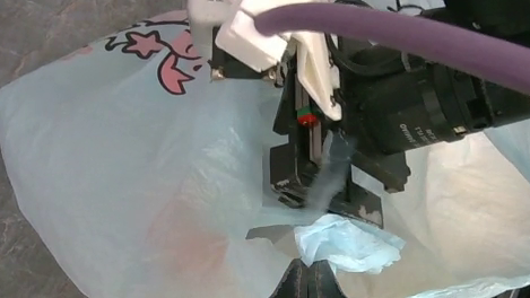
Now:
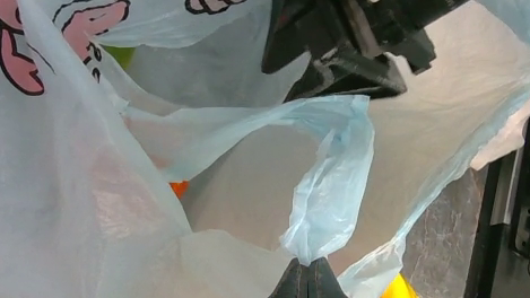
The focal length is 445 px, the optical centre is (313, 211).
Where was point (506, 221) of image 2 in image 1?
out of view
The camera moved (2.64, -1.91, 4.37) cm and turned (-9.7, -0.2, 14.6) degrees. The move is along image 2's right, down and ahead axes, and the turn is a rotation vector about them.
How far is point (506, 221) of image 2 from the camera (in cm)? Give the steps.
In image 1: out of view, so can't triangulate
Depth by eye ≈ 50.2 cm
